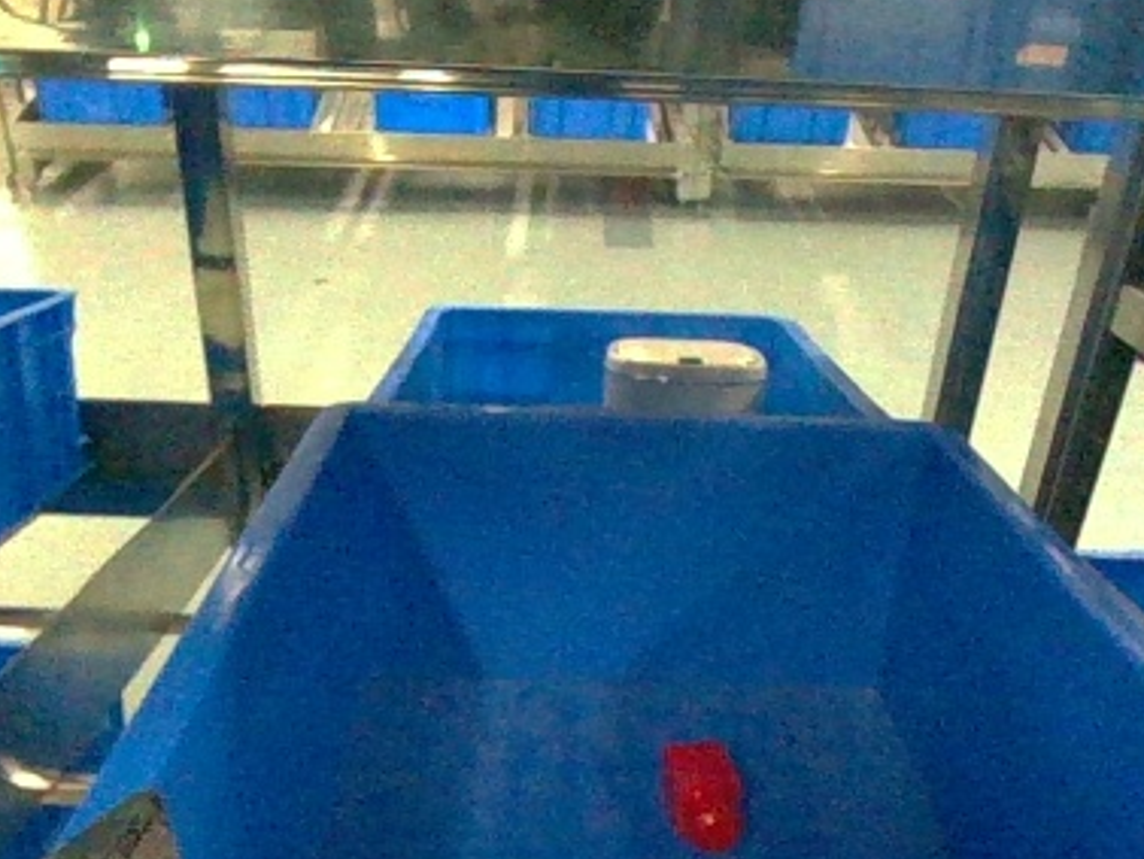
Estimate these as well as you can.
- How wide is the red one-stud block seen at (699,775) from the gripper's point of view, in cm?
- Just about 3.8 cm.
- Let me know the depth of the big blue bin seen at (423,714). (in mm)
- I'd say 700 mm.
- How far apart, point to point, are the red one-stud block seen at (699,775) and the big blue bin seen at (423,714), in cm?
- I get 18.0 cm.
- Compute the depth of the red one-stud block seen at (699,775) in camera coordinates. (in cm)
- It's 60.2 cm away.
